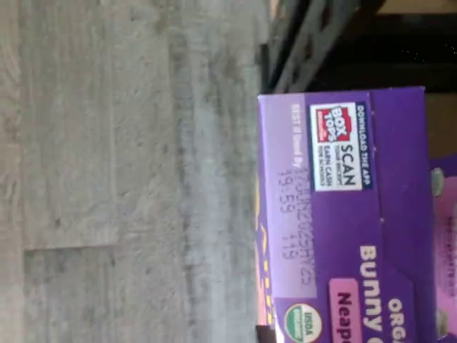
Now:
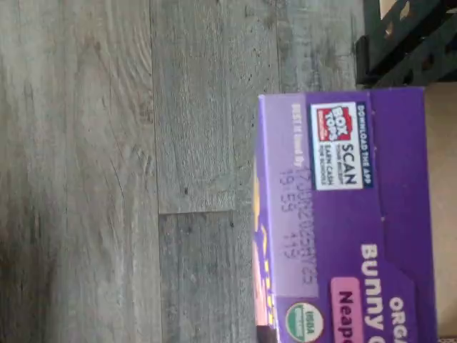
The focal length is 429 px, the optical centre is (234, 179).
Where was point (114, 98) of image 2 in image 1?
out of view
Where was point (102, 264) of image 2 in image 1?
out of view
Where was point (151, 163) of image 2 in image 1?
[16, 189]
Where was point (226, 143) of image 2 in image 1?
[107, 165]
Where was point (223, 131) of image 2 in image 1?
[104, 151]
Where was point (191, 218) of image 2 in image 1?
[64, 254]
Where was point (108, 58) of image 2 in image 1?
out of view
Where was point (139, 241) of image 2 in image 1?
[0, 284]
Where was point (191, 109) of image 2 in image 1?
[65, 126]
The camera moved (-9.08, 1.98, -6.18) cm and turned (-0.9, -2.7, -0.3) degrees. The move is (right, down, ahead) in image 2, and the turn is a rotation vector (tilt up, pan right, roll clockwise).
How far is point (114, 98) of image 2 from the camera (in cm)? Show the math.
In image 1: out of view, so can't triangulate
Depth ~ 47.6 cm
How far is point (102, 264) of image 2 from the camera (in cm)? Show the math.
In image 1: out of view, so can't triangulate
Depth ~ 46.2 cm
